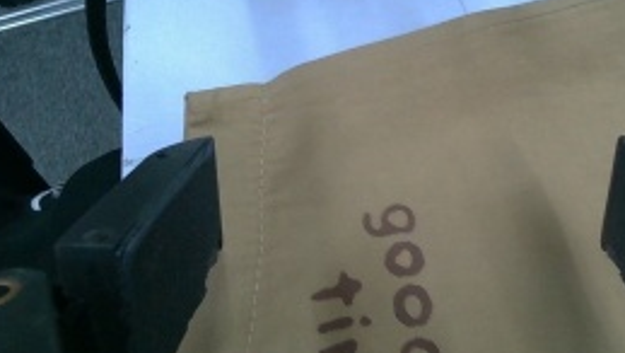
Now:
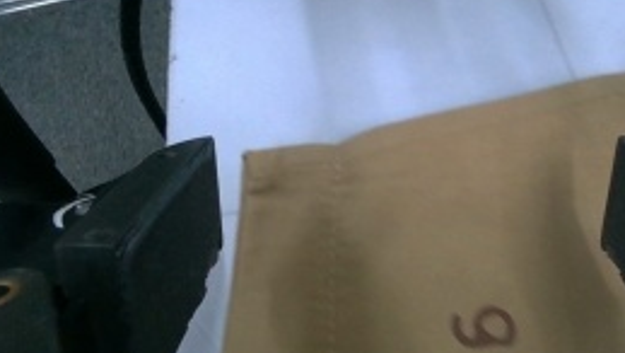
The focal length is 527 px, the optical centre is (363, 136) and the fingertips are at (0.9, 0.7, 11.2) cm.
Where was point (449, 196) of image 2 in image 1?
[359, 118]
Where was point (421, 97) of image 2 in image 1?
[337, 39]
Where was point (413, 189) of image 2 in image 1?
[329, 114]
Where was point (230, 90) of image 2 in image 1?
[176, 49]
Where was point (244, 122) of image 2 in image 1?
[188, 73]
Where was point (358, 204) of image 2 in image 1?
[283, 129]
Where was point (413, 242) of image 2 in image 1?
[330, 157]
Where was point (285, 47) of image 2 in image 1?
[224, 9]
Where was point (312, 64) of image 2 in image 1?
[247, 20]
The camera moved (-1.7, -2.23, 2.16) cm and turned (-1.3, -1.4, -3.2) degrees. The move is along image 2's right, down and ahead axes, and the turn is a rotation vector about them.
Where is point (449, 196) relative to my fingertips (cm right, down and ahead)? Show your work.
In image 1: (359, 118)
Lens distortion: small
With the camera's turn undone = (359, 118) rotated by (1.3, 1.4, 3.2) degrees = (373, 106)
Disparity in y = 106 - 196 = -90 px
Pixels from centre = 106 - 136 = -30 px
Depth = (focal length × move down - pixels from centre × move ahead) / disparity = (527 × (-2.23) - (-30) × 2.16) / (-90) = (-1175.21 - (-64.8)) / (-90) = -1110.41 / (-90) = 12.3 cm
Right of the camera = (x - centre x) × depth / focal length = (449 - 363) × 12.3 / 527 = 2.0 cm
Down from the camera = (y - centre y) × depth / focal length = (196 - 136) × 12.3 / 527 = 1.4 cm
From the fingertips = (right, down, depth) - fingertips = (2.0, 1.4, 12.3) - (0.9, 0.7, 11.2) = (1.1, 0.7, 1.1) cm
Would the fingertips close on that exact spot? maybe
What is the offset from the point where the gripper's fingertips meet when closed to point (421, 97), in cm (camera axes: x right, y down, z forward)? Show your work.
In image 1: (337, 39)
Lens distortion: small
With the camera's turn undone = (337, 39) rotated by (1.3, 1.4, 3.2) degrees = (356, 26)
Disparity in y = 26 - 97 = -71 px
Pixels from centre = 26 - 136 = -110 px
Depth = (focal length × move down - pixels from centre × move ahead) / disparity = (527 × (-2.23) - (-110) × 2.16) / (-71) = (-1175.21 - (-237.6)) / (-71) = -937.61 / (-71) = 13.2 cm
Right of the camera = (x - centre x) × depth / focal length = (421 - 363) × 13.2 / 527 = 1.5 cm
Down from the camera = (y - centre y) × depth / focal length = (97 - 136) × 13.2 / 527 = -1.0 cm
From the fingertips = (right, down, depth) - fingertips = (1.5, -1.0, 13.2) - (0.9, 0.7, 11.2) = (0.6, -1.7, 2.0) cm
Would the fingertips close on that exact spot? no
